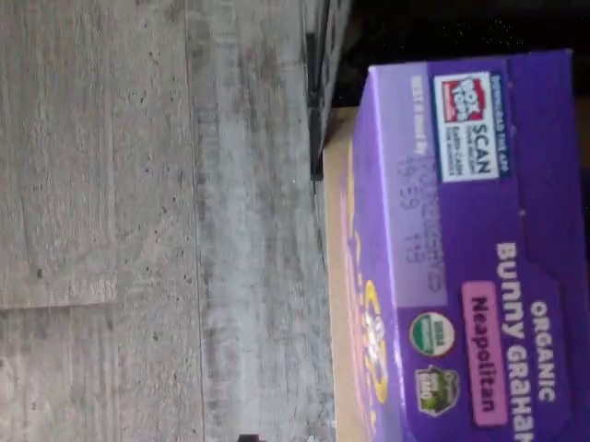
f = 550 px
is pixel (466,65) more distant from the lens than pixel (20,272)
No.
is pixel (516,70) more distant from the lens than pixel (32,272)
No.
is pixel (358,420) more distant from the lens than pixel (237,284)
No.
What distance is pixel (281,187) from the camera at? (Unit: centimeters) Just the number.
40.4
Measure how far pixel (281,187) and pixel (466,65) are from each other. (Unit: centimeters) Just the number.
28.1
